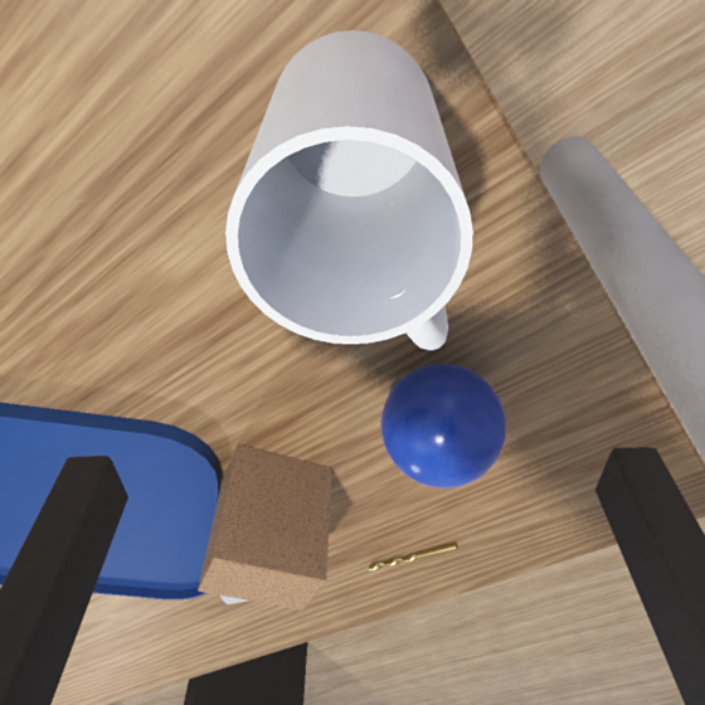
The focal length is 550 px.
Can you tell how far pixel (686, 481) is from the camera?
(A) 186 cm
(B) 39 cm
(C) 85 cm
(D) 409 cm
B
Estimate, in the real 3D scene, the distance from the box @ (270, 530) to the ball @ (443, 426).
(A) 38 cm
(B) 8 cm
(C) 13 cm
(D) 22 cm
C
quick q: the mug @ (351, 202) under 20 cm from the cam?
(A) No
(B) Yes
A
How far does the camera sit from pixel (484, 413)?
(A) 15 cm
(B) 48 cm
(C) 86 cm
(D) 27 cm
D
How far off is the box @ (270, 530) from whoever took this picture?
(A) 33 cm
(B) 19 cm
(C) 58 cm
(D) 103 cm
A
Okay, how far behind the ball @ (443, 426) does pixel (340, 398) sit?
(A) 3 cm
(B) 10 cm
(C) 5 cm
(D) 7 cm
D
Is pixel (197, 311) located more distant from the camera compared to the tray @ (151, 477)?
(A) No
(B) Yes
A
please estimate depth for pixel (256, 48)
(A) 13 cm
(B) 21 cm
B
